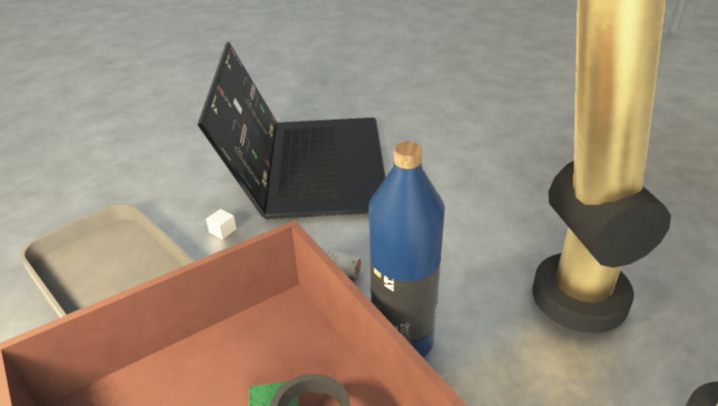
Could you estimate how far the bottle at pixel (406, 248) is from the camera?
~25.0 in
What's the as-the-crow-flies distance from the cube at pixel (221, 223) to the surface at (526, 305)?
~20.0 in
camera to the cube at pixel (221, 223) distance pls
~37.7 in
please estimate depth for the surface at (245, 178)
~38.5 in
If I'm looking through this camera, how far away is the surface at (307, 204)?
~40.4 in
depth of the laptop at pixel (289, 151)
~46.1 in
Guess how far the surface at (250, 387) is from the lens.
~27.7 in
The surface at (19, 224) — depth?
~40.3 in
